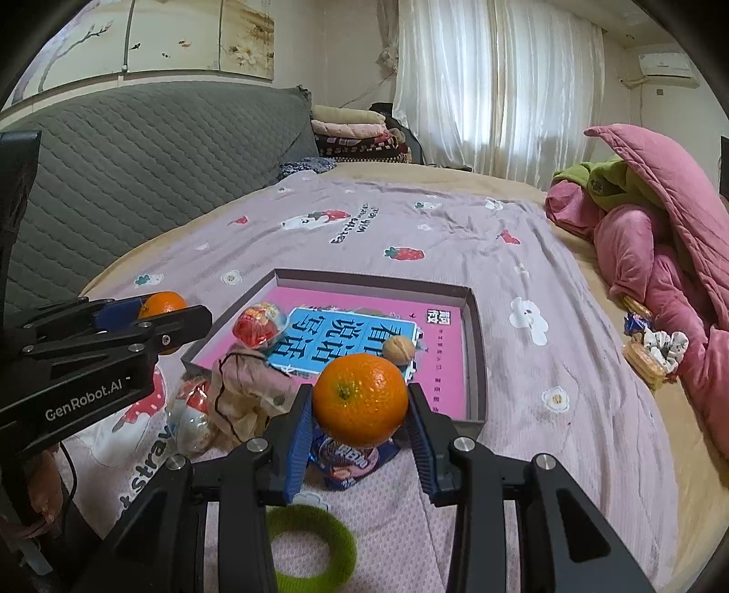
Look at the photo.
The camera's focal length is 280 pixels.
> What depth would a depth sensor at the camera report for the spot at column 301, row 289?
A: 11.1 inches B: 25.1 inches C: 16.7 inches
C
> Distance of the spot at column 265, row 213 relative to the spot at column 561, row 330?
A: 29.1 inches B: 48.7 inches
A
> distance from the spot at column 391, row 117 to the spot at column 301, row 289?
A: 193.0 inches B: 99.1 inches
B
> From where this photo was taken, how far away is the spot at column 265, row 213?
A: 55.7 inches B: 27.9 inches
B
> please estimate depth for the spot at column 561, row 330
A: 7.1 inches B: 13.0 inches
B
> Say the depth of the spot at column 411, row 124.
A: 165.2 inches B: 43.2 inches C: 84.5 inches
C
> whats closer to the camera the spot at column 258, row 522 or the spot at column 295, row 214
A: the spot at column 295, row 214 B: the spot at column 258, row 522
B
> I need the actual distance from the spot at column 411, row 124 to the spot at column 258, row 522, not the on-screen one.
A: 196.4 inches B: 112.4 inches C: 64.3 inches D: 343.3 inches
B
